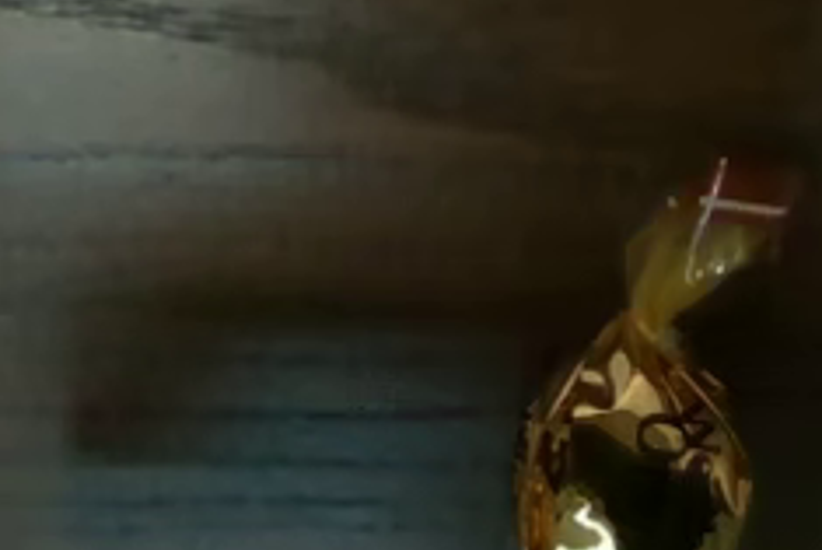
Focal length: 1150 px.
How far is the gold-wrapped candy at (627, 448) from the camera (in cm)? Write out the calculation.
True size ≈ 2.0 cm
Edge pixels: (525, 434), (747, 466)
Size in pixels = √((747 − 525)² + (466 − 434)²) = 224 px
Distance from the camera = focal length × true size ÷ size in pixels = 1150 × 2.0 ÷ 224 = 10.3 cm
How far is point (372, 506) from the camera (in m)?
0.114
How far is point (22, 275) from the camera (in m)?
0.109
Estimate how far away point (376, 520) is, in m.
0.115
